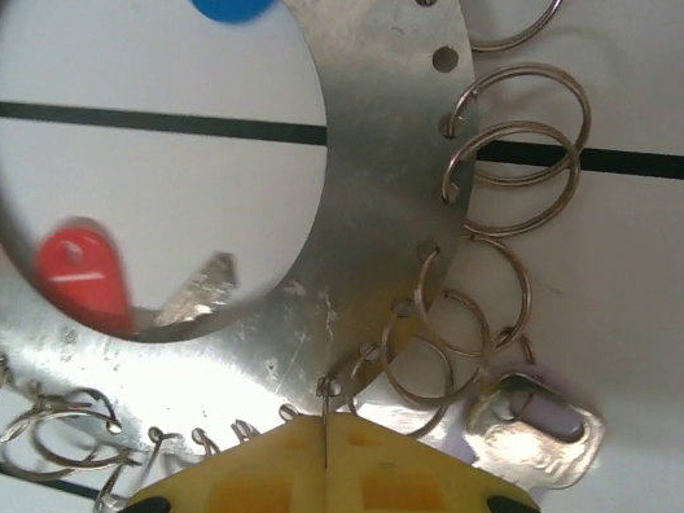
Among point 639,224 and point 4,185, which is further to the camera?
point 4,185

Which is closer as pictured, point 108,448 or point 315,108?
point 315,108

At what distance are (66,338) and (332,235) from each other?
2.82 inches

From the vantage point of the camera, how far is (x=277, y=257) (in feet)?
0.362

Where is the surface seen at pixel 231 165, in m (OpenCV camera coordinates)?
(-0.024, -0.019, 0.108)

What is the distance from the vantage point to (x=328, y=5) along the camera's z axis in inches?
3.72

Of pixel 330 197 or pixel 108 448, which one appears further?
pixel 108 448

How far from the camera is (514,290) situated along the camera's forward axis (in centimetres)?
10.2

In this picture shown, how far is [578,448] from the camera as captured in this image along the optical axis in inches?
4.20

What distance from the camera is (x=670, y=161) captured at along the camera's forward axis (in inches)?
3.63

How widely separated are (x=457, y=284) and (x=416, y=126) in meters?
0.032

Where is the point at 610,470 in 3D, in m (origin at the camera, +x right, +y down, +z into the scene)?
(0.055, 0.044, 0.106)

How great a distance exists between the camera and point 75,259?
118mm

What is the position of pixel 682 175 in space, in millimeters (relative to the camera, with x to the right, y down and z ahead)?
(60, -14, 92)

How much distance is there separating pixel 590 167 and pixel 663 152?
0.012 metres

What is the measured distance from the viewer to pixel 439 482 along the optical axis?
6.8 cm

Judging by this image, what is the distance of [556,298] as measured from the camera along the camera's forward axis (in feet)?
0.332

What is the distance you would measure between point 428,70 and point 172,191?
0.059 m

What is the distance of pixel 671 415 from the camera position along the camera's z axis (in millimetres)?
102
